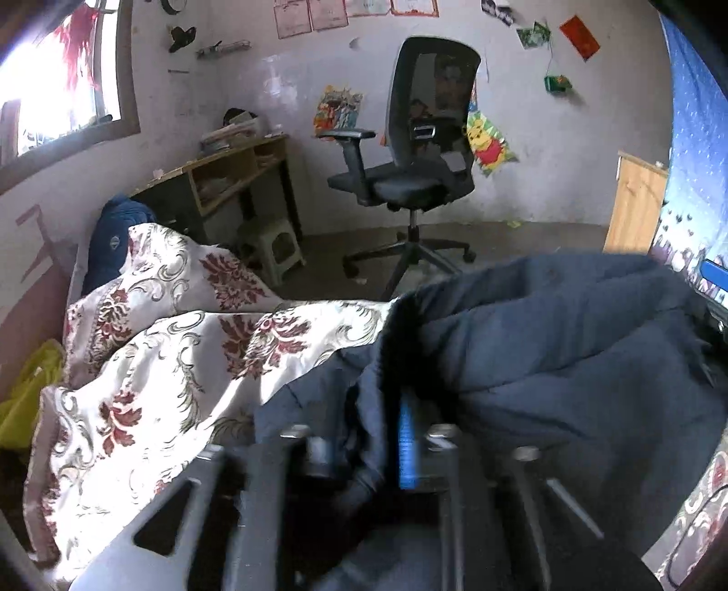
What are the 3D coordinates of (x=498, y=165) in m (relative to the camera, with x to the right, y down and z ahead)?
(0.870, -0.926, 1.513)

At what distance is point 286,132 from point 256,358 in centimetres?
156.9

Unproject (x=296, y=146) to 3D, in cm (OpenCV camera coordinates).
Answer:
(-42.4, -98.2, 147.7)

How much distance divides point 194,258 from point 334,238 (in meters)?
1.36

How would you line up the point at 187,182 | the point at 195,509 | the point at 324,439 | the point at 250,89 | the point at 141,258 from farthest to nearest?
1. the point at 250,89
2. the point at 187,182
3. the point at 141,258
4. the point at 324,439
5. the point at 195,509

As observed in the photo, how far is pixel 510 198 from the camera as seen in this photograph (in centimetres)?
164.5

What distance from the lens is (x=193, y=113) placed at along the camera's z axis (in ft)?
3.15

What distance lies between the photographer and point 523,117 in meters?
1.28

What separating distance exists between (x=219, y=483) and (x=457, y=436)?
7.0 centimetres

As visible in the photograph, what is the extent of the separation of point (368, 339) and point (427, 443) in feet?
1.12

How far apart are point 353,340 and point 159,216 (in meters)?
0.60

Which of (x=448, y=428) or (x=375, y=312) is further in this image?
(x=375, y=312)

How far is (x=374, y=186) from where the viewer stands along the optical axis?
89.5cm

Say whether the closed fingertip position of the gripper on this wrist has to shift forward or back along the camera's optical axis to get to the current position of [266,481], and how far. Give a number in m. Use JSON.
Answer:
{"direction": "back", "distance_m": 0.075}

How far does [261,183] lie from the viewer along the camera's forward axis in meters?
1.59

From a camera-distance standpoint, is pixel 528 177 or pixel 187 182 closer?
pixel 187 182

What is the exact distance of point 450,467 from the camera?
62 millimetres

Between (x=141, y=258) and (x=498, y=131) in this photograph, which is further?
(x=498, y=131)

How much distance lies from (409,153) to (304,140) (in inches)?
40.25

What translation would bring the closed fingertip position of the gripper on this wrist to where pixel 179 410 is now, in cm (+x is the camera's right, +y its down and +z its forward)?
(-20.6, 8.1, 11.3)

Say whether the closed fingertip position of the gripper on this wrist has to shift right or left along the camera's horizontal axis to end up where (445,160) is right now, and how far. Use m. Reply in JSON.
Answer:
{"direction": "right", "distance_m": 0.268}

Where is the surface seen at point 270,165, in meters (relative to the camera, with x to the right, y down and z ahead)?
(-0.464, -0.684, 1.177)

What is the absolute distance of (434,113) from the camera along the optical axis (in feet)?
2.43

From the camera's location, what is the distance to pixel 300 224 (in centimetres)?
180.5

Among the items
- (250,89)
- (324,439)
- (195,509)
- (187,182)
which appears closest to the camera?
(195,509)

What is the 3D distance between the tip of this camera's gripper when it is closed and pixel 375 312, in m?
0.33

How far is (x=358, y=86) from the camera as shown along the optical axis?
4.097 ft
